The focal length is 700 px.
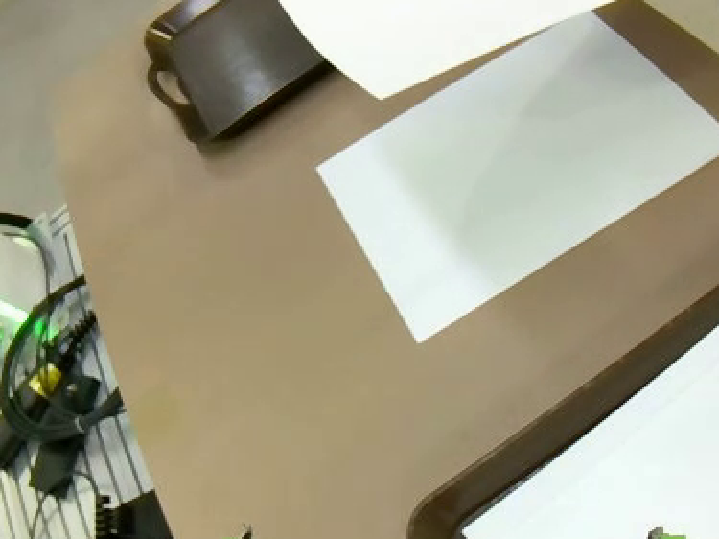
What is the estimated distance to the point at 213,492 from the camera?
510mm

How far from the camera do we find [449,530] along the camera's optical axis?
0.409 meters

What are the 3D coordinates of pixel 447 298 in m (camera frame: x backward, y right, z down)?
(-0.502, 0.063, 0.020)

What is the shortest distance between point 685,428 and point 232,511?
1.069ft

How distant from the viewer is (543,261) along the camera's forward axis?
48.4 cm

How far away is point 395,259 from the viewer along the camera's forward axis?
53.8cm

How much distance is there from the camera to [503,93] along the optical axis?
0.575m

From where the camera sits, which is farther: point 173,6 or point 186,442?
point 173,6

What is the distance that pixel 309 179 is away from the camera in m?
0.620

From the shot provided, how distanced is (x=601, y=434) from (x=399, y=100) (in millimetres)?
353

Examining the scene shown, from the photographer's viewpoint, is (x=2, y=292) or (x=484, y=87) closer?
(x=484, y=87)

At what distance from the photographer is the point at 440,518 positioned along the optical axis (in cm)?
41.2

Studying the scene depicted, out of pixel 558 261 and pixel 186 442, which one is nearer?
pixel 558 261

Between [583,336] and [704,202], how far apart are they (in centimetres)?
13.4

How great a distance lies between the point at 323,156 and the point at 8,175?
86.50 inches

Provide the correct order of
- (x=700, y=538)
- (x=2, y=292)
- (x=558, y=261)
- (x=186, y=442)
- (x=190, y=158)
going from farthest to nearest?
(x=2, y=292), (x=190, y=158), (x=186, y=442), (x=558, y=261), (x=700, y=538)

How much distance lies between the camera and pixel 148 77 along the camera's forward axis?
30.73 inches

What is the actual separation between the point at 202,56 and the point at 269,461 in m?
0.497

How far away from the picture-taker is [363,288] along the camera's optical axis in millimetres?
539

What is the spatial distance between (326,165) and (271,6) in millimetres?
274

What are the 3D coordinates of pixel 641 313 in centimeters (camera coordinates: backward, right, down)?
(-43.4, 18.5, 2.7)

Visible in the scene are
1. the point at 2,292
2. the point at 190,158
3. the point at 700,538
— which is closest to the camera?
the point at 700,538

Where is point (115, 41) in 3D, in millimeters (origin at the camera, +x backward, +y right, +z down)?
(-897, -339, -318)
